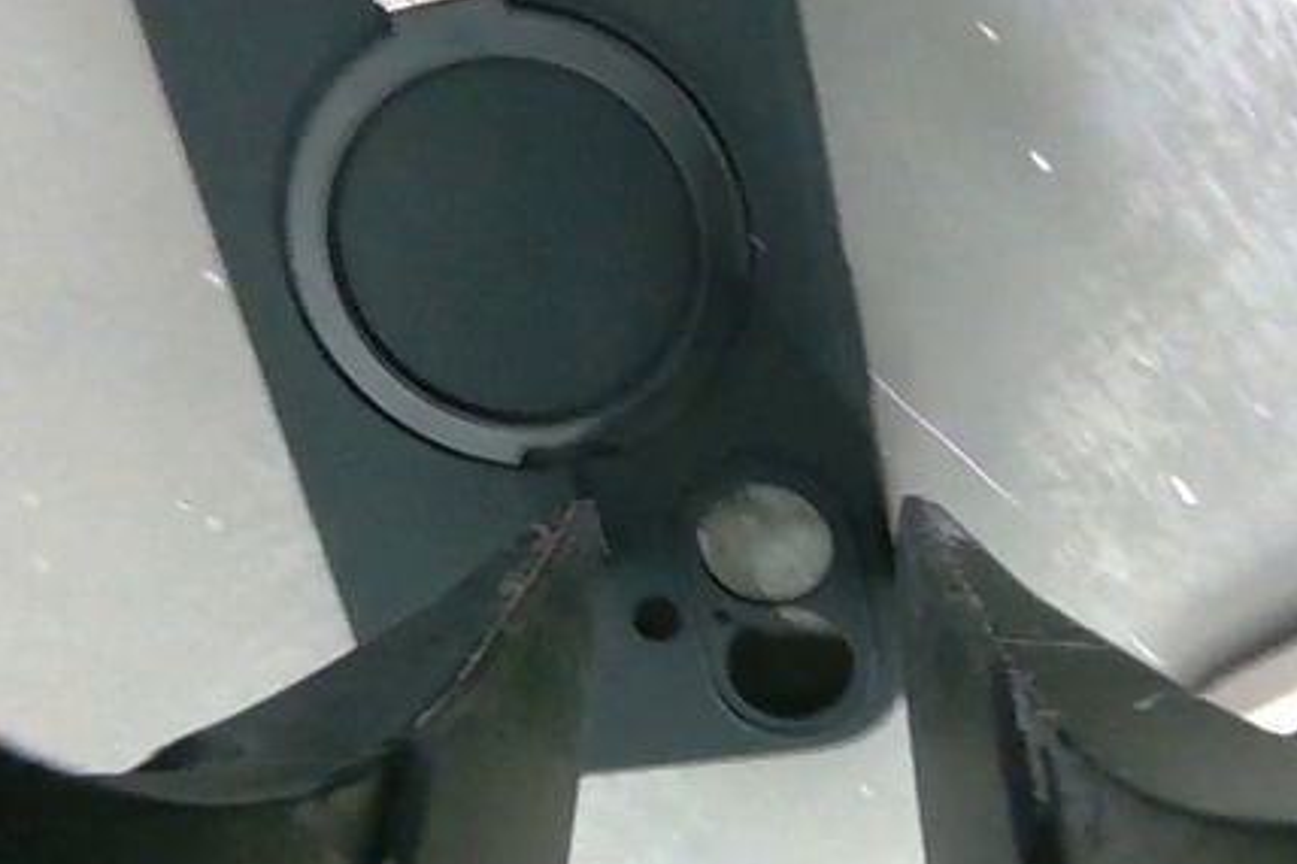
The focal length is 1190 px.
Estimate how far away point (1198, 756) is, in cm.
7.2
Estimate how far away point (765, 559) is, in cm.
15.2
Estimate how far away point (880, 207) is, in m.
0.145
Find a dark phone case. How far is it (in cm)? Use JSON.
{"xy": [510, 244], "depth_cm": 14.1}
